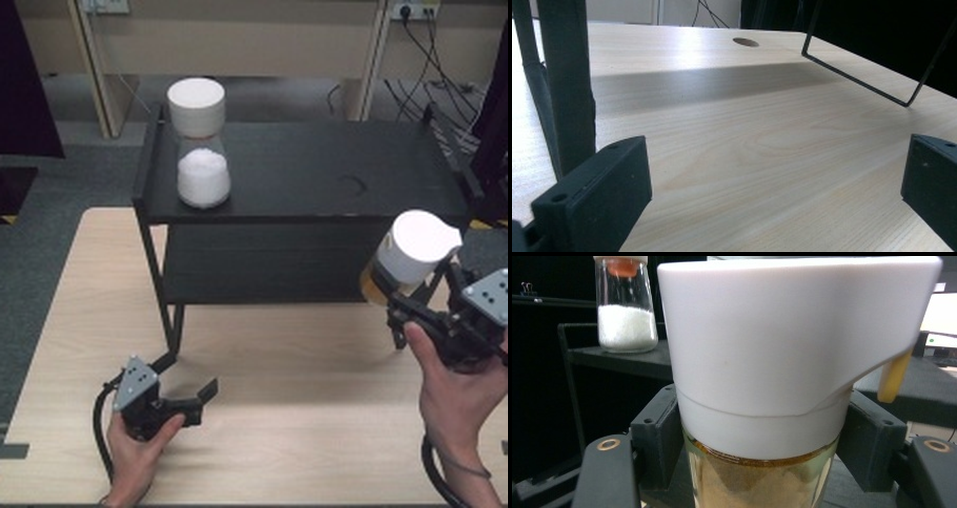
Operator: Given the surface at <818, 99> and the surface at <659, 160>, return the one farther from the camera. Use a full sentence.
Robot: Between the surface at <818, 99> and the surface at <659, 160>, the object deeper in the scene is the surface at <818, 99>.
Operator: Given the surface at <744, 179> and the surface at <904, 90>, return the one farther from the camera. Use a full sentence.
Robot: Between the surface at <744, 179> and the surface at <904, 90>, the object deeper in the scene is the surface at <904, 90>.
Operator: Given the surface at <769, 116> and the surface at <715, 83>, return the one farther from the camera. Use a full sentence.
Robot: Between the surface at <769, 116> and the surface at <715, 83>, the object deeper in the scene is the surface at <715, 83>.
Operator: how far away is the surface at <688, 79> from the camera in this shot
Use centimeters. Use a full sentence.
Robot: The z-distance from the camera to the surface at <688, 79> is 32.1 cm.
